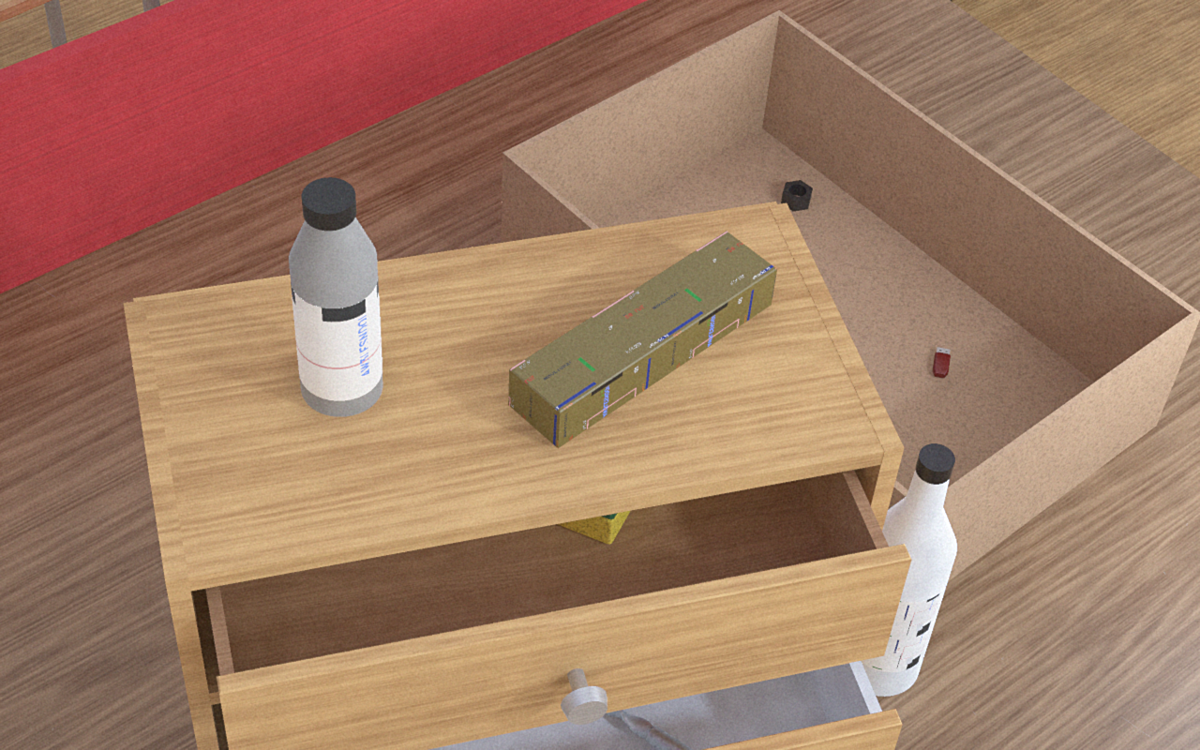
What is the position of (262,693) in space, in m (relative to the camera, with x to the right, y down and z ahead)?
(-0.187, 0.177, 1.078)

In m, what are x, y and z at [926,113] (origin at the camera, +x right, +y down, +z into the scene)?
(0.396, -0.317, 2.356)

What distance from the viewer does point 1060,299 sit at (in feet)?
6.726

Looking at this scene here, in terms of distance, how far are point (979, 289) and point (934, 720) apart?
1.840ft

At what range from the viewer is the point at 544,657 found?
112.7 cm

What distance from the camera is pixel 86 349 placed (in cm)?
203.1

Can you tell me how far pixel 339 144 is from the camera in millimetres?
2264

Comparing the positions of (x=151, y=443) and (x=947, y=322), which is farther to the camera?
(x=947, y=322)

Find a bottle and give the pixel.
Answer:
(336,303)

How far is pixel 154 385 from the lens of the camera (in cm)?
119.3

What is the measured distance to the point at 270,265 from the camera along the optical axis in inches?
83.71

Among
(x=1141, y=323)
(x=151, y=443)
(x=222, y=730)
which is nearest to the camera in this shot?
(x=151, y=443)

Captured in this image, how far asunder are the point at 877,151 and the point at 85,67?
2.813 ft

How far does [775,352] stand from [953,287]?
3.154 ft

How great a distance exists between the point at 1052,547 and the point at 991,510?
0.117m

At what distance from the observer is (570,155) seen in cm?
208.7

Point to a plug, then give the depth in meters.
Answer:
[941, 363], 2.064 meters

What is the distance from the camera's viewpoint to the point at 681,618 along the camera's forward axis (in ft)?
3.723

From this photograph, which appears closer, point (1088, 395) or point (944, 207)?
point (1088, 395)
